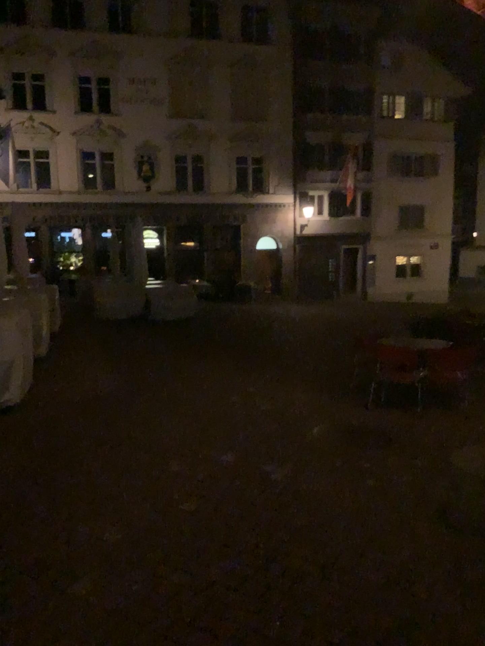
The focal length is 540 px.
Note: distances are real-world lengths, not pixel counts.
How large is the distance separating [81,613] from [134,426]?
2.56 metres

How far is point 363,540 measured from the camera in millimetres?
3074

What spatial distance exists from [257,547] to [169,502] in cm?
74

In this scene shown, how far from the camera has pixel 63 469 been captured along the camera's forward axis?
3.85m

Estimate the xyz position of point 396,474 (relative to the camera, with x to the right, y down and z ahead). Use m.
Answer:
(1.17, 1.20, 4.07)

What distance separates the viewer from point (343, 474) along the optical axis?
13.2 feet

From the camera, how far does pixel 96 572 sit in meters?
2.61

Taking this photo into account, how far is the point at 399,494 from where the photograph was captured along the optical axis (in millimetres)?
3717

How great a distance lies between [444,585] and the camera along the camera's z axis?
105 inches

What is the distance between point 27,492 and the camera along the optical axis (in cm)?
346

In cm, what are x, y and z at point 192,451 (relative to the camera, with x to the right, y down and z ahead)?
(-40, 109, 433)

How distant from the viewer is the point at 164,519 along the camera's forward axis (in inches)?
125

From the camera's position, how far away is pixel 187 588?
8.30 ft

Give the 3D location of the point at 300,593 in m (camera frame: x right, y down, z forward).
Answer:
(0.28, 1.31, 2.54)
